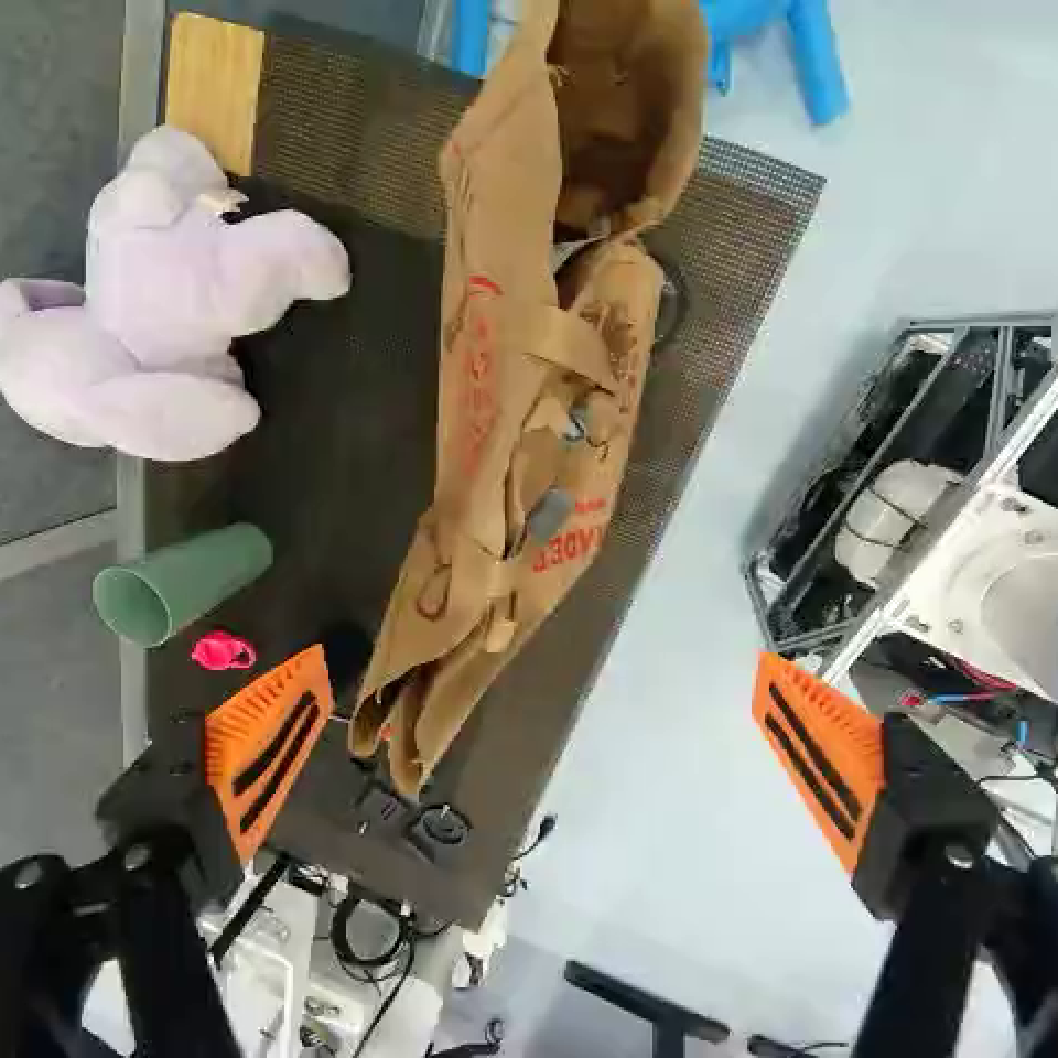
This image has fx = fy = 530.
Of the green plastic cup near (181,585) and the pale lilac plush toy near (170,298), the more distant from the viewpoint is the green plastic cup.
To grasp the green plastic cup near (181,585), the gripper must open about 0.082 m.
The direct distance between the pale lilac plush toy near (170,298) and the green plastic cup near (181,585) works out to 0.266 m.
